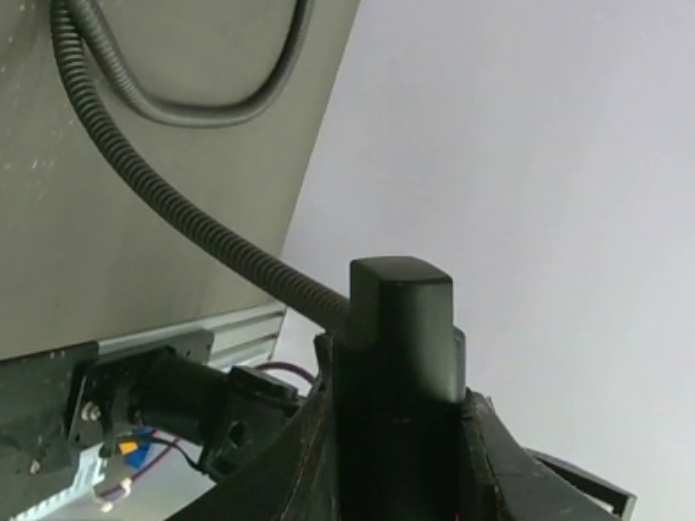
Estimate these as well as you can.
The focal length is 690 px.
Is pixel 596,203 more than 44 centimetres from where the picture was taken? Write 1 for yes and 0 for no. 1
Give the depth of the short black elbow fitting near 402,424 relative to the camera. 12.2 centimetres
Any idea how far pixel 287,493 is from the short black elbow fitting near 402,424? 3.8 centimetres
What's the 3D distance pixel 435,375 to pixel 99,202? 37.1 centimetres
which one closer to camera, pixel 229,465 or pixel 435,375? pixel 435,375
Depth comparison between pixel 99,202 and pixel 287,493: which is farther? pixel 99,202
